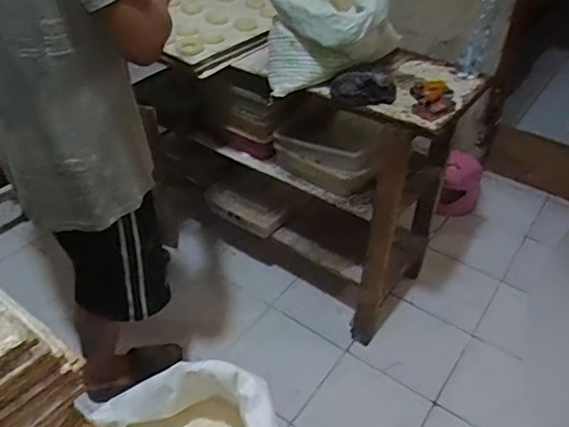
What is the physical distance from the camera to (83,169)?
942 millimetres

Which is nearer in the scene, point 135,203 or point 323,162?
point 135,203

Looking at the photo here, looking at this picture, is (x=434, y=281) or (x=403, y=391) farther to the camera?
(x=434, y=281)

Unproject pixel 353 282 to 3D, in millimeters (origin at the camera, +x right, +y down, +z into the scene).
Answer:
(205, 204, 1567)

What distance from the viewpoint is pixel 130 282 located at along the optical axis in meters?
1.16

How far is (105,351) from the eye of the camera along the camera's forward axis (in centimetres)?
149.3

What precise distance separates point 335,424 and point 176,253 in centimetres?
83.1

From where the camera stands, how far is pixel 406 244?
1.76 meters

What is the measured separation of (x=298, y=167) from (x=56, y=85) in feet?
2.54

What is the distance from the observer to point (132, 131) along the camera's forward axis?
1.03m

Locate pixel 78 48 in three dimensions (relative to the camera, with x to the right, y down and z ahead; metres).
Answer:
(-0.325, -0.261, 0.837)

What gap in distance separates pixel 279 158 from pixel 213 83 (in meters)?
0.28

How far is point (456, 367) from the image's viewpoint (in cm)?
162.6

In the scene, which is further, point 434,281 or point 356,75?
point 434,281

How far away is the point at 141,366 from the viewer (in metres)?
1.53

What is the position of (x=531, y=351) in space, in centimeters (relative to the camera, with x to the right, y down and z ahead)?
(75.7, 42.1, 160.6)

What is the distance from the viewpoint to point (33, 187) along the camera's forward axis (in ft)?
3.28

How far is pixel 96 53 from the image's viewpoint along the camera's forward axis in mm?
850

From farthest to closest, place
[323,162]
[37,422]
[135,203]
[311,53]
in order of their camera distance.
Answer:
[323,162]
[311,53]
[135,203]
[37,422]

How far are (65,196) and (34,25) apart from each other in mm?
319

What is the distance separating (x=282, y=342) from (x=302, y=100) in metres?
0.75

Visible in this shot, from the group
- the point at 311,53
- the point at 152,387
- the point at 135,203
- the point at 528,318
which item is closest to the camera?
the point at 152,387

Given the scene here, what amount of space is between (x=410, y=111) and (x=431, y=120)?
0.195 ft
